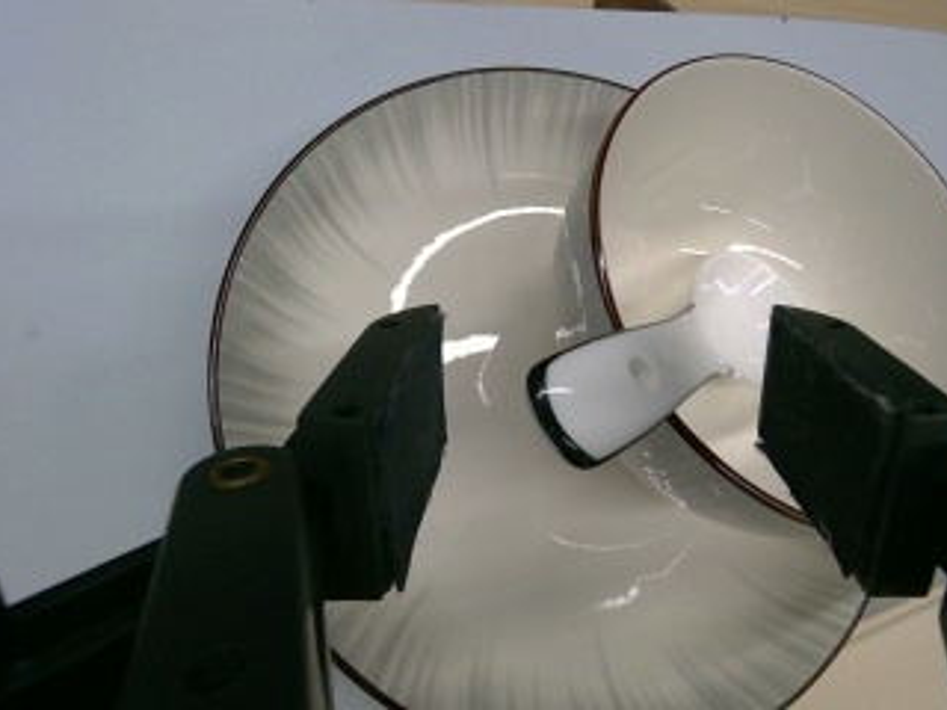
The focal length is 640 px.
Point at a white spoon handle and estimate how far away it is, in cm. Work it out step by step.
Location: (611, 386)
Opposite edges: (600, 338), (649, 426)
Size in pixels = √((649 − 600)² + (426 − 338)²) = 101 px
Real size ≈ 1.5 cm
Depth = focal length × real size / size in pixels = 640 × 1.5 / 101 = 9.5 cm
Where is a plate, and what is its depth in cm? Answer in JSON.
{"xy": [590, 599], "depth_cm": 16.4}
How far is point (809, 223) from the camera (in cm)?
18.2
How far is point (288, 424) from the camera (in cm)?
14.8
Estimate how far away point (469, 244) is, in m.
0.19
